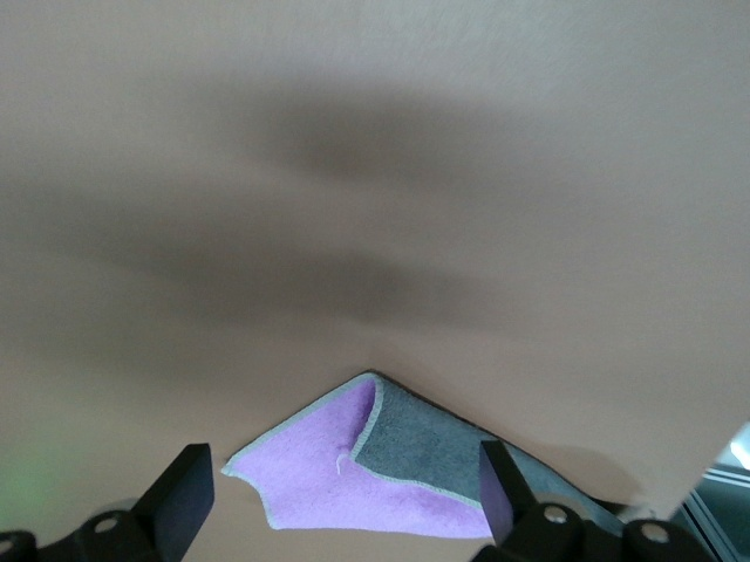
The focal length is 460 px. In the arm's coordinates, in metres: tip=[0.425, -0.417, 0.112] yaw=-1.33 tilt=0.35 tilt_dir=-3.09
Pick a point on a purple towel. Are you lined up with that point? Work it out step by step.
Purple towel: pixel (306, 477)
Going straight down, the gripper lands at: (370, 294)
Error right in the picture ≈ -0.051 m
Error up in the picture ≈ -0.155 m
Picture right, in the arm's axes = (cos(yaw), sin(yaw)) = (cos(-1.33), sin(-1.33)) = (0.238, -0.971)
Picture up, in the arm's axes = (-sin(yaw), cos(yaw)) = (0.971, 0.238)
Move = error right × picture right + error up × picture up = -0.051 × (0.238, -0.971) + (-0.155) × (0.971, 0.238) = (-0.163, 0.013) m
Goal = tip + move = (0.425, -0.417) + (-0.163, 0.013) = (0.262, -0.404) m
Length of the move = √((-0.163)² + 0.013²) = 0.164 m
Lined up (within 0.02 m)? 0.164 ≥ 0.02, so no
